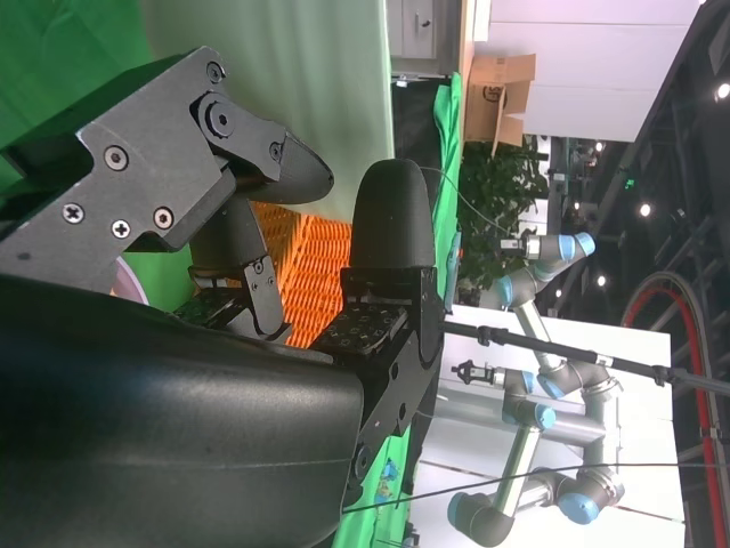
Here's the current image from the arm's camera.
**which is deeper the basket seen at 309,264 or the spot at 643,144**
the spot at 643,144

**What is the Euclidean distance between the basket seen at 309,264 and the spot at 692,96? In m, please.**
~5.24 metres

**Who is nearer to the camera, the spot at 152,190 or the spot at 692,96?**
the spot at 152,190

**Tell me the distance from the viewpoint to the spot at 491,140. In m, please.**
~2.49 metres

**Please estimate how far the spot at 152,190 lies from the spot at 643,144. In m, please.**
~6.08 metres

**Is it the spot at 694,40 or the spot at 658,30 that's closer to the camera?**
the spot at 658,30

